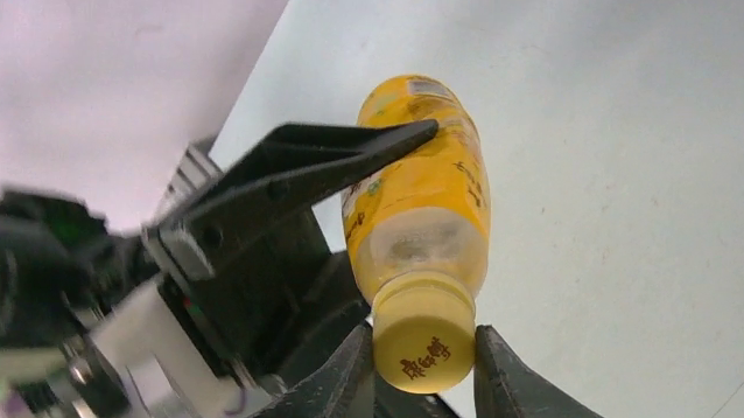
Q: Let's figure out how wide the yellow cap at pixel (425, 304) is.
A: 2.6 cm
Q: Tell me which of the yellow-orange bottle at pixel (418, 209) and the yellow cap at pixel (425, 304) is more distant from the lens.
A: the yellow-orange bottle
